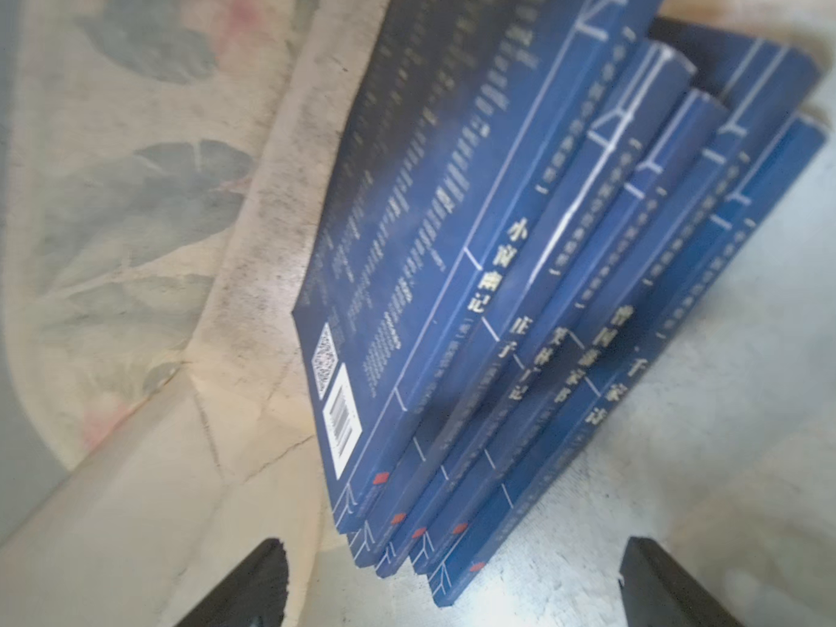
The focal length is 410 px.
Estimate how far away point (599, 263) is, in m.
0.094
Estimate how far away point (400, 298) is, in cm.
13.0
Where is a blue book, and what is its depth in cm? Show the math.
Position in the image: (588, 401)
Edge pixels: (431, 586), (815, 123)
Apparent span = sqrt((815 - 431)^2 + (586 - 123)^2) = 602 px
Physical span: about 17.7 cm
Distance from the camera = focal length * physical span / apparent span = 410 * 17.7 / 602 = 12.1 cm
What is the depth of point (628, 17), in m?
0.073
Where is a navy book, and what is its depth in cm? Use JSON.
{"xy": [657, 75], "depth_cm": 7.4}
